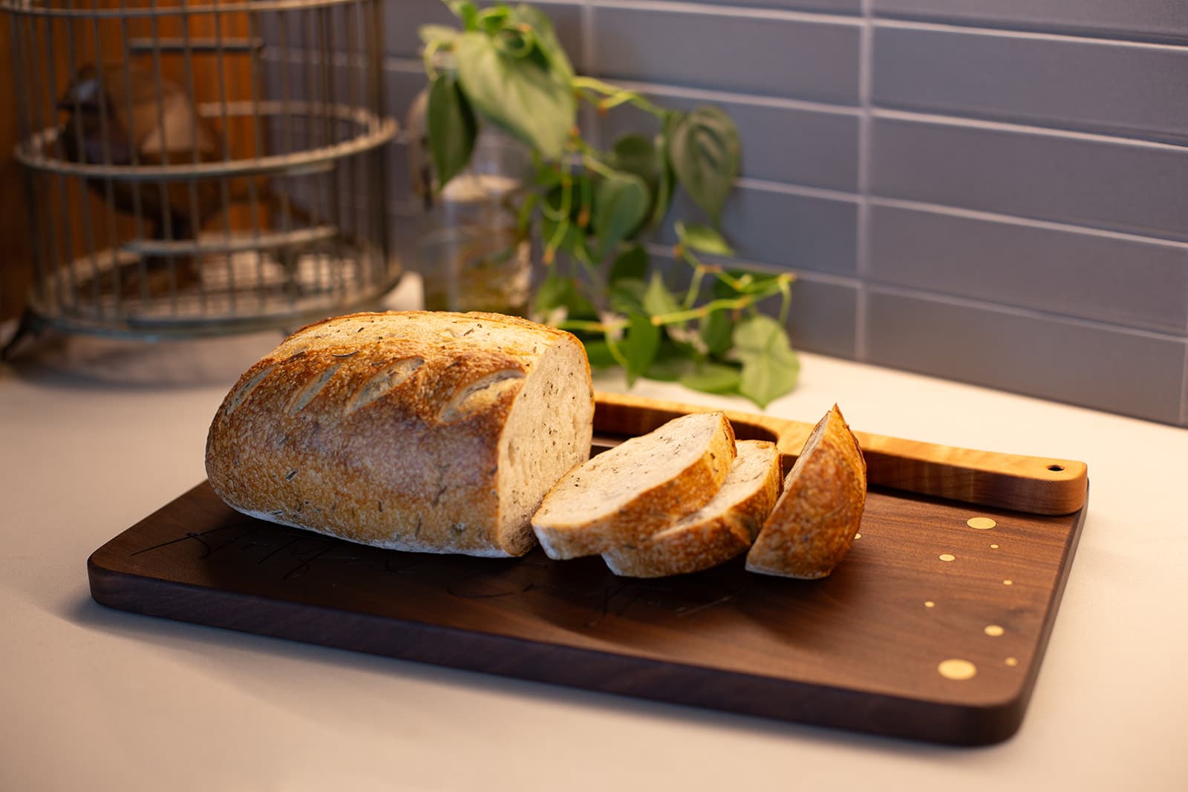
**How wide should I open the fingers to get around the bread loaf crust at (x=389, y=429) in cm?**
~10.9 cm.

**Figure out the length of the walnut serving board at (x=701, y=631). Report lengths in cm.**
~42.9 cm.

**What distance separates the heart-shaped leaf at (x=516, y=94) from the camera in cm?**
~113.5 cm.

